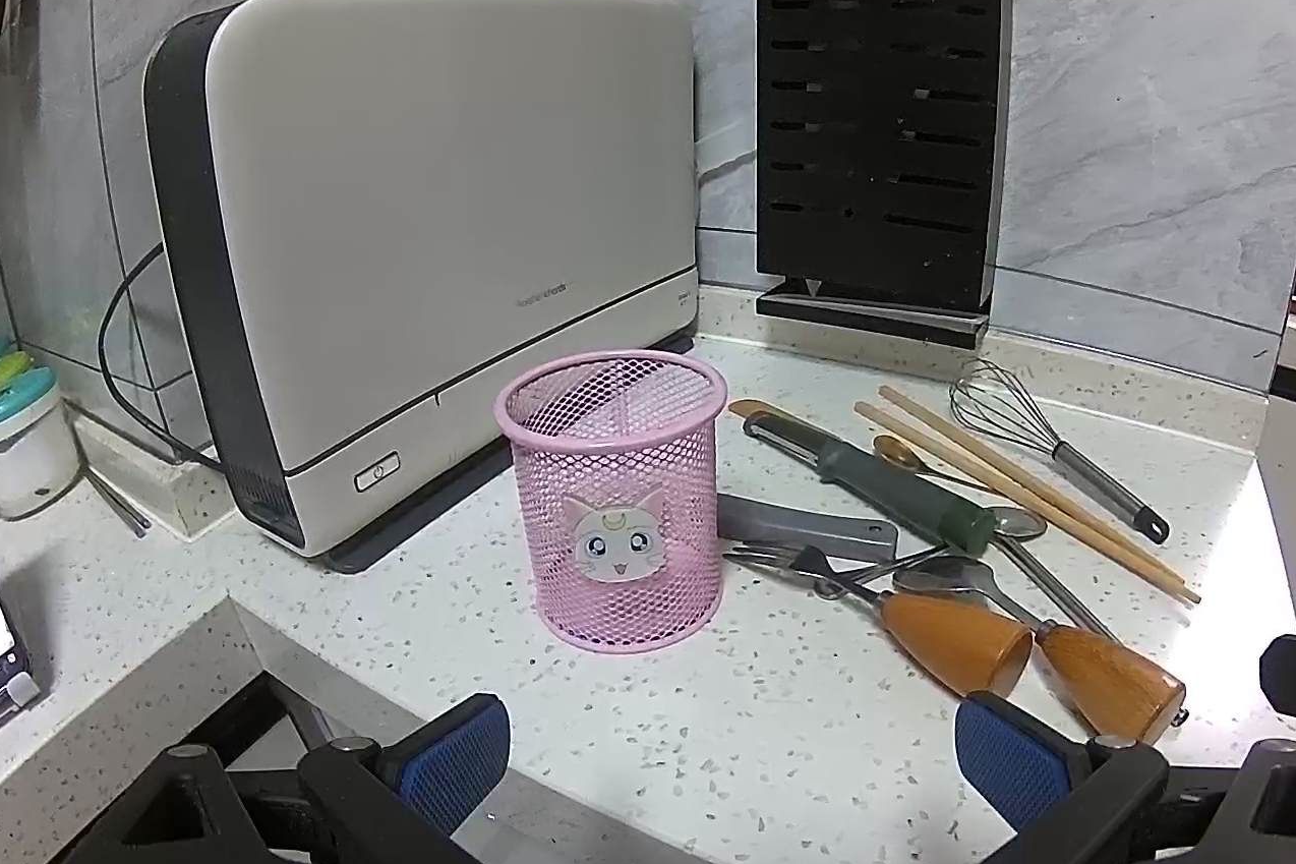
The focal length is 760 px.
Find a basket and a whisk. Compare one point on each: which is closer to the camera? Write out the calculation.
Basket: pixel (605, 545), depth: about 27.6 cm
Whisk: pixel (990, 399), depth: about 51.2 cm
Comparison: 27.6 < 51.2
Closer to the camera: basket
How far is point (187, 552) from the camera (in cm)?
36.7
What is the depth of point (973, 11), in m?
0.366
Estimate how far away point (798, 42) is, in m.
0.425
